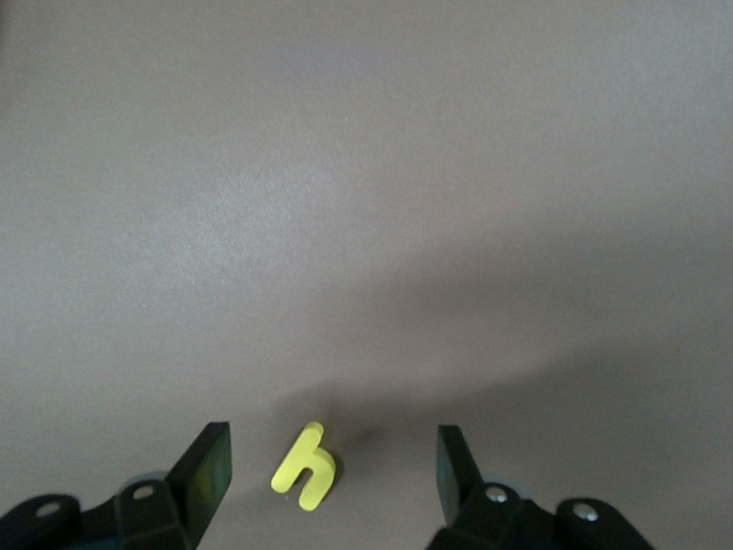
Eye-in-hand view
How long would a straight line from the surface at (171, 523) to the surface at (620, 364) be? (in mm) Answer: About 180 millimeters
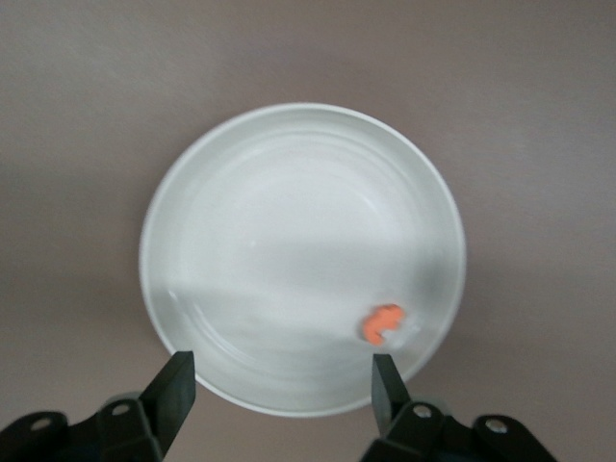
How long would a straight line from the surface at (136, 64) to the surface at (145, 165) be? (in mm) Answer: About 60 millimeters
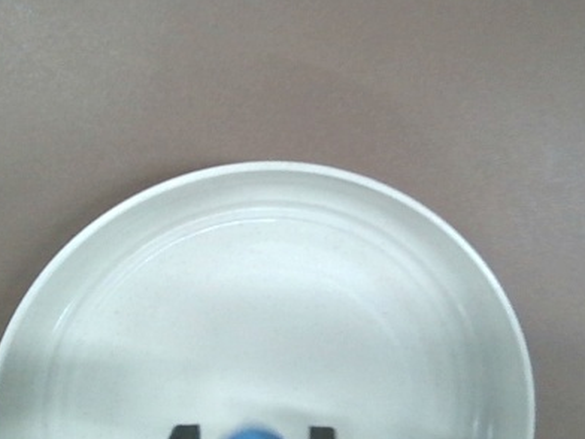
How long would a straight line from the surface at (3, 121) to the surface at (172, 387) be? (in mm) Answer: About 114 millimeters
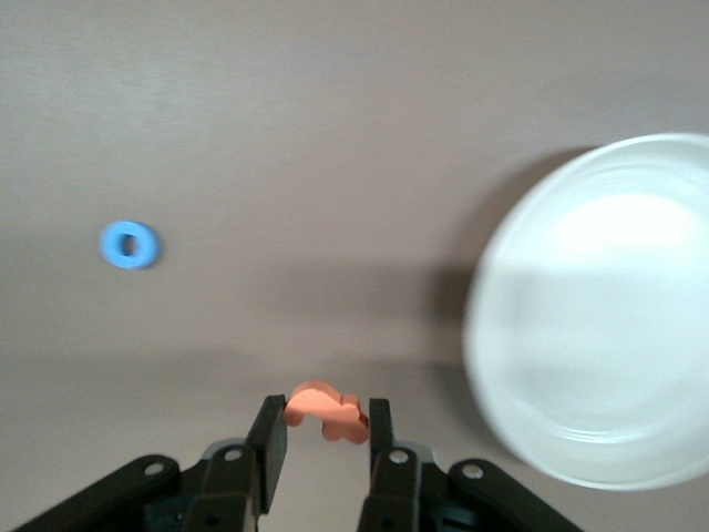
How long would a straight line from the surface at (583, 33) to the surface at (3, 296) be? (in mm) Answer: About 336 millimeters
